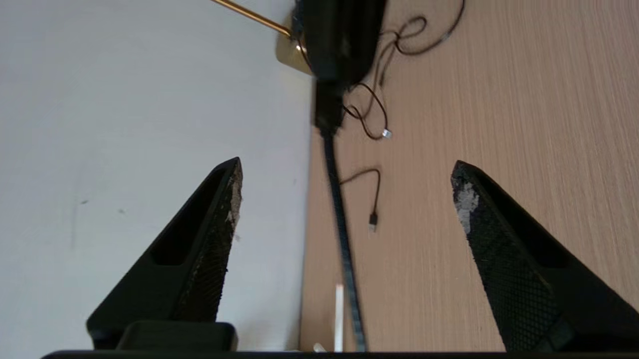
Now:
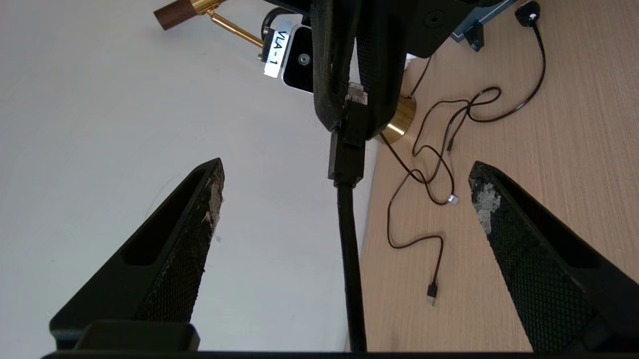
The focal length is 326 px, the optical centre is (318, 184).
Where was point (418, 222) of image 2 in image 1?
[356, 158]
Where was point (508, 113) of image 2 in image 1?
[434, 44]
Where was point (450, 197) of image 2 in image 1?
[384, 132]
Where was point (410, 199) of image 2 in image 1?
[348, 135]
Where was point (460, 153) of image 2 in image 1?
[391, 87]
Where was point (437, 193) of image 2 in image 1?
[372, 128]
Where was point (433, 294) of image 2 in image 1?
[374, 222]
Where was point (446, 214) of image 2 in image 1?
[381, 148]
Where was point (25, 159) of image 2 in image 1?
out of view
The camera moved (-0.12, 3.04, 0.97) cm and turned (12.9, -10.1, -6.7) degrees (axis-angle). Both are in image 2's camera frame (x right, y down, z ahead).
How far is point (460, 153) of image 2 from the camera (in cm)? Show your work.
Same point in image 1: (391, 87)
Lens distortion: small
Corrected for the turn = (391, 87) rotated by (-12.9, 10.1, 6.7) degrees = (457, 172)
Parallax in y = 172 - 153 = 19 px
Pixels from centre = 172 - 184 = -12 px
Depth = (focal length * move down - pixels from centre * move ahead) / parallax = (326 * 3.04 - (-12) * 0.97) / 19 = (991.04 - (-11.64)) / 19 = 1002.68 / 19 = 52.8 cm
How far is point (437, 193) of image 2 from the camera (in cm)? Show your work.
Same point in image 1: (372, 128)
Lens distortion: small
Corrected for the turn = (372, 128) rotated by (-12.9, 10.1, 6.7) degrees = (435, 211)
Parallax in y = 211 - 193 = 18 px
Pixels from centre = 211 - 184 = 27 px
Depth = (focal length * move down - pixels from centre * move ahead) / parallax = (326 * 3.04 - 27 * 0.97) / 18 = (991.04 - 26.19) / 18 = 964.85 / 18 = 53.6 cm
